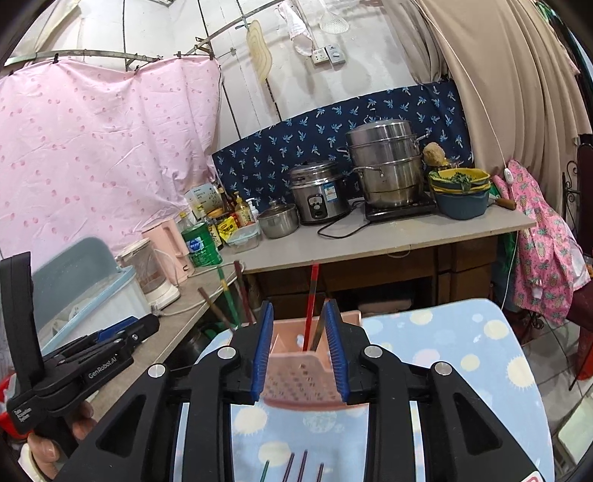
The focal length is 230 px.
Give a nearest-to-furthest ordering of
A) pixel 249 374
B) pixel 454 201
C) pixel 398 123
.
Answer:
1. pixel 249 374
2. pixel 454 201
3. pixel 398 123

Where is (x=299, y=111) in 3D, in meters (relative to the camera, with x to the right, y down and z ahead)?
(0.015, -0.733, 1.184)

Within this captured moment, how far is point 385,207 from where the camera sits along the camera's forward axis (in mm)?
843

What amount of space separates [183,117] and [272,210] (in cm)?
72.4

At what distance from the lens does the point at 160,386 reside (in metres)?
0.056

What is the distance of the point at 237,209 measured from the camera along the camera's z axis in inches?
48.21

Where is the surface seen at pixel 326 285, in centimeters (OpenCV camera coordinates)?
(11.5, 16.9, 88.1)

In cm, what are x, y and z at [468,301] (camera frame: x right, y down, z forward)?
(36.0, 12.2, 38.3)

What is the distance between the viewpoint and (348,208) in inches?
41.07

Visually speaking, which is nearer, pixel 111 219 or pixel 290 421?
pixel 290 421

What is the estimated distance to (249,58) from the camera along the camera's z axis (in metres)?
1.095

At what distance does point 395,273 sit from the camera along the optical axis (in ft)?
2.580

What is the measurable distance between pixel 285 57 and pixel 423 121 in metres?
0.847

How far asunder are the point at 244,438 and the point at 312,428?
0.369ft

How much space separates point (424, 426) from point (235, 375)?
0.224 feet

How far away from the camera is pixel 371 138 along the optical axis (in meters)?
0.743

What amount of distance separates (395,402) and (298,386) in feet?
0.911

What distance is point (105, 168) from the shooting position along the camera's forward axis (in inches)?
25.63

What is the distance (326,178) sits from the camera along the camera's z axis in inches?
38.01

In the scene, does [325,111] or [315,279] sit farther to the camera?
[325,111]

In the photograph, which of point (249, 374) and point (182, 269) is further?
point (182, 269)

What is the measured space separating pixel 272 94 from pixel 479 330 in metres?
1.420

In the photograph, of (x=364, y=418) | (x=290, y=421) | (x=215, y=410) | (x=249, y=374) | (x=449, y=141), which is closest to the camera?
(x=215, y=410)
